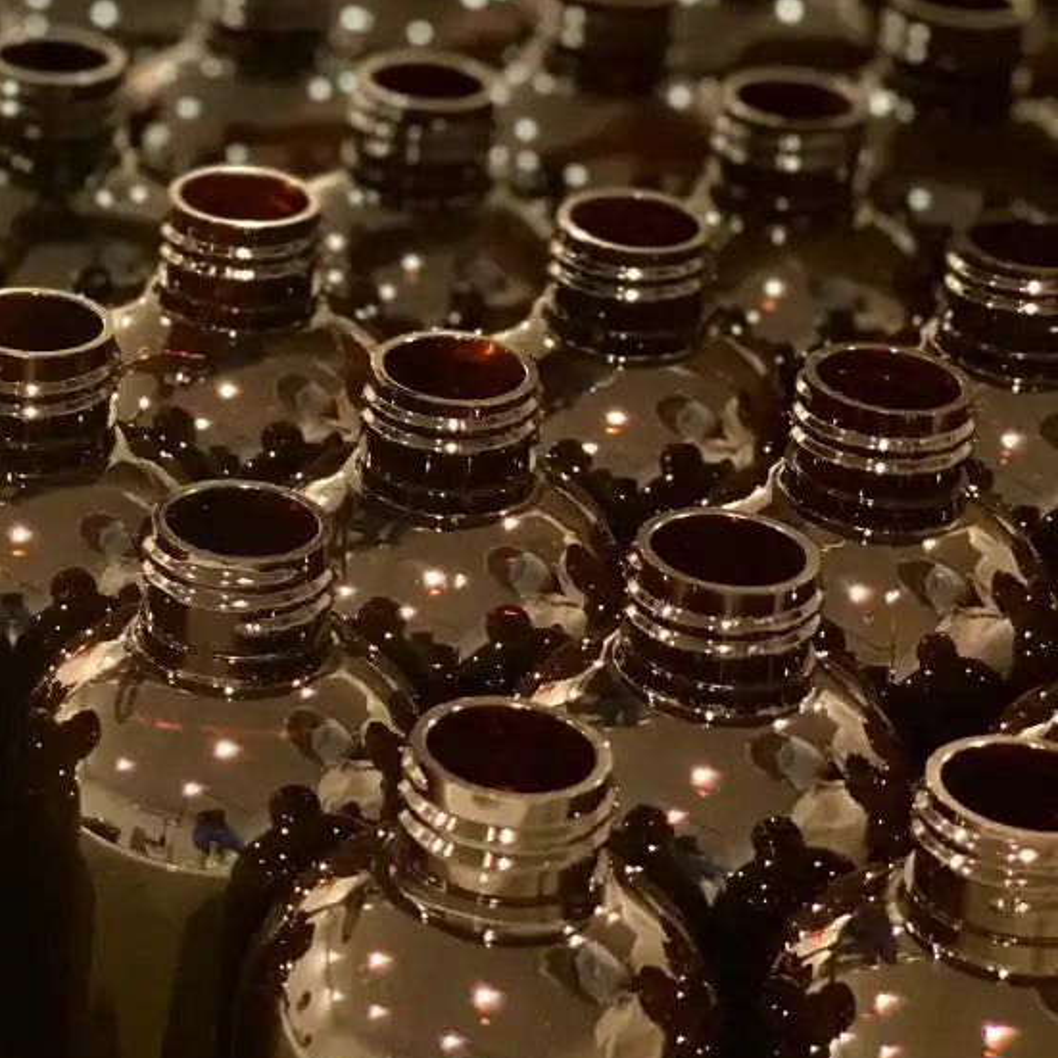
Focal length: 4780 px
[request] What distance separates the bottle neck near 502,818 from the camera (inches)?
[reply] 23.6 inches.
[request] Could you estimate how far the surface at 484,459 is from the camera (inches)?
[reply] 27.6 inches.
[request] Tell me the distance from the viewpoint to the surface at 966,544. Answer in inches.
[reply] 27.7 inches.
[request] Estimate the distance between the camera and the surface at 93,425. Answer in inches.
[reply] 28.1 inches.
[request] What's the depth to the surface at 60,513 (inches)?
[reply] 27.9 inches.
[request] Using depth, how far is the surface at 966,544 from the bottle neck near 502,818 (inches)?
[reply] 5.2 inches.
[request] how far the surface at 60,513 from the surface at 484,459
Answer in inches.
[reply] 2.5 inches.
